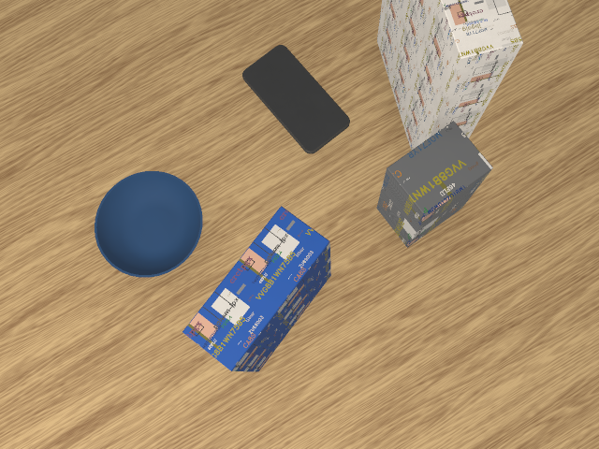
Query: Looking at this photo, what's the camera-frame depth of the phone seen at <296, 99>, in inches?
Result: 34.6 inches
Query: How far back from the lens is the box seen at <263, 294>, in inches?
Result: 23.8 inches
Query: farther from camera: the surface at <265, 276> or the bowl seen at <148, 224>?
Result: the bowl seen at <148, 224>
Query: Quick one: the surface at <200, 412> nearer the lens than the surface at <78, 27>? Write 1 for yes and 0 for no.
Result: 1
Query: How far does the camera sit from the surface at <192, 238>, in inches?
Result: 32.7 inches
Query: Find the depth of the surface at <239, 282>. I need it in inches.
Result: 24.0 inches
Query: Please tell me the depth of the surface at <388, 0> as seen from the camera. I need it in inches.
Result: 30.3 inches
